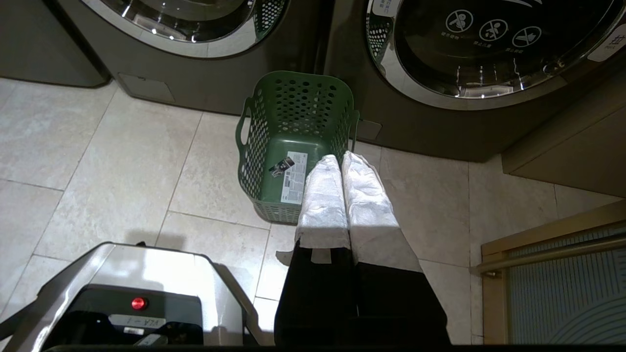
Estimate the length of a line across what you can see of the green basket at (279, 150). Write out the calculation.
Real size ≈ 41.8 cm
Edges: (248, 196), (331, 77)
Size in the image = √((331 - 248)² + (196 - 77)²) = 145 px
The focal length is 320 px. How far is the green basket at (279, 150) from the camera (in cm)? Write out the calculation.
Distance = focal length × real size / size in the image = 320 × 41.8 / 145 = 92.2 cm
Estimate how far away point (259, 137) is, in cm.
97.0
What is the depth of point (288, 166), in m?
1.130
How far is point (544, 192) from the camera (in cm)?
118.4
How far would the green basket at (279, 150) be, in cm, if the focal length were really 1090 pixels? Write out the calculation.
Distance = focal length × real size / size in the image = 1090 × 41.8 / 145 = 314.2 cm
